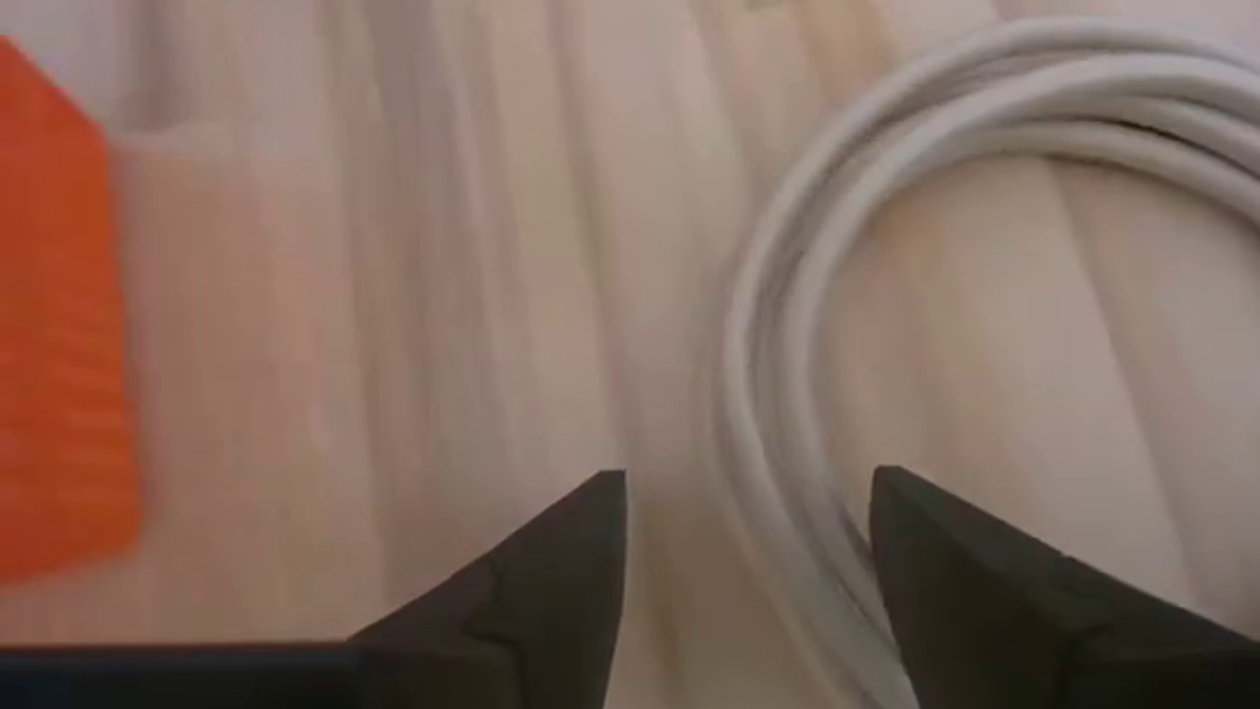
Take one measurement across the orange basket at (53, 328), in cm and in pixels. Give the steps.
Actual size ≈ 8.6 cm
Edge pixels: (70, 100), (70, 566)
Size in pixels = 566 − 100 = 466 px
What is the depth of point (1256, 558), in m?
0.126
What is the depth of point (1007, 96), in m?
0.130
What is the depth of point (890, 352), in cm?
13.5
